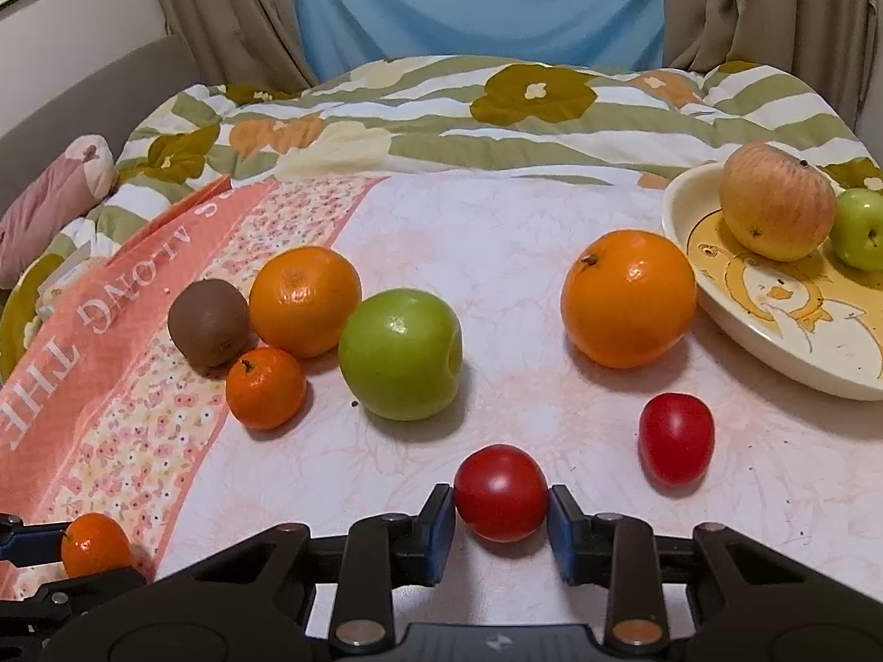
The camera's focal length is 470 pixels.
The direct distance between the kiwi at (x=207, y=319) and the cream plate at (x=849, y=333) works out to 13.7 inches.
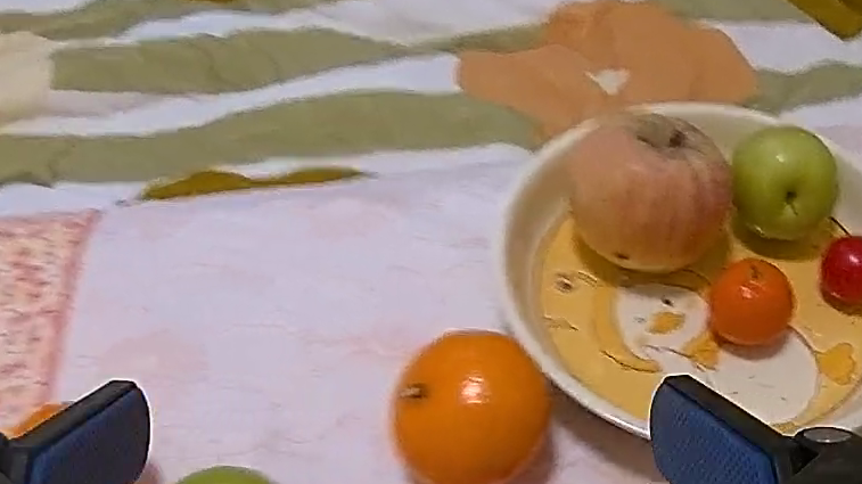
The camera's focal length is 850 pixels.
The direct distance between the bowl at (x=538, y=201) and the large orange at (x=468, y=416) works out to 5.3 inches.
